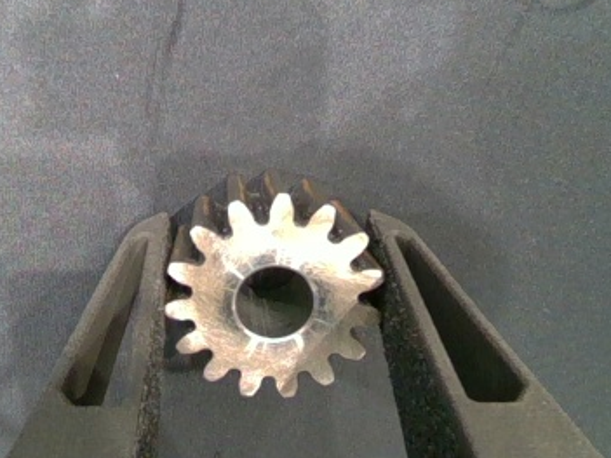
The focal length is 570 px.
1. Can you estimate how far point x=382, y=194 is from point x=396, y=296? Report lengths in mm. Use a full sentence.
The Euclidean distance from point x=396, y=296 to point x=382, y=194 measures 33 mm.
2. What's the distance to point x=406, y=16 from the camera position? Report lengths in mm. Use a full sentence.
From the lens, point x=406, y=16 is about 118 mm away.
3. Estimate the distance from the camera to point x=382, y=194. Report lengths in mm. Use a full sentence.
The scene depth at point x=382, y=194 is 128 mm.
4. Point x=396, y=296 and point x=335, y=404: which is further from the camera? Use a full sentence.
From the camera's viewpoint, the farther of point x=396, y=296 and point x=335, y=404 is point x=335, y=404.
